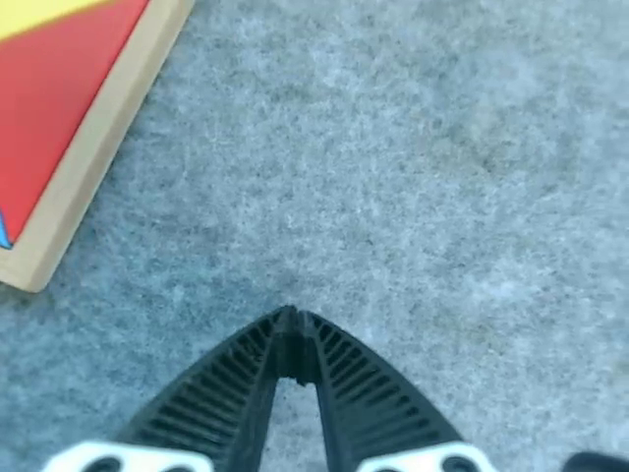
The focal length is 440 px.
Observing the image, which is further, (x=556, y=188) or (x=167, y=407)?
(x=556, y=188)

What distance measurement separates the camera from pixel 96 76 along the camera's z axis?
0.480 ft

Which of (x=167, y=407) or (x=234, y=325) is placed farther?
(x=234, y=325)

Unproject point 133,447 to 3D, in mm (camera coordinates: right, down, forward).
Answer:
(-33, 36, 76)

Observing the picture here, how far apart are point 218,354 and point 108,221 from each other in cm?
7.1

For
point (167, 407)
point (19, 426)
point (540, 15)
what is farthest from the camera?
point (540, 15)

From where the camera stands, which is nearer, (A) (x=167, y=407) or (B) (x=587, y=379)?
(A) (x=167, y=407)

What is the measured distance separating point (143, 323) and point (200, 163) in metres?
0.055

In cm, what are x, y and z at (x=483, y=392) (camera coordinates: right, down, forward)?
(4.8, 4.7, 13.5)

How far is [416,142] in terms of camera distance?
150 millimetres

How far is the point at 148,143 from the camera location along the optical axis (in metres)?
0.151

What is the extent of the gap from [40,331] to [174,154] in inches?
2.75

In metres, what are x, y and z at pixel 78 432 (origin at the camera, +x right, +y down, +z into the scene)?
(-0.074, 0.059, 0.133)

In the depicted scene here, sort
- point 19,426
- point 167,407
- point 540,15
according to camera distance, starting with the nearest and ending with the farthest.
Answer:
point 167,407, point 19,426, point 540,15

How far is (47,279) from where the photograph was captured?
0.139 metres

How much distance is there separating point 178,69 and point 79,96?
3.4cm

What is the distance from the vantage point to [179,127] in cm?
15.2

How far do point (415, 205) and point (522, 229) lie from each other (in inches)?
1.38

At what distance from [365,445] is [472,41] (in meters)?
0.139

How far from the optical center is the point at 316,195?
5.78 inches

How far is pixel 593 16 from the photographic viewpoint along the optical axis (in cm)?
15.9

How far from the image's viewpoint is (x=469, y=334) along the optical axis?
0.138 meters

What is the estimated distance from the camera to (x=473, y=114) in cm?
15.2
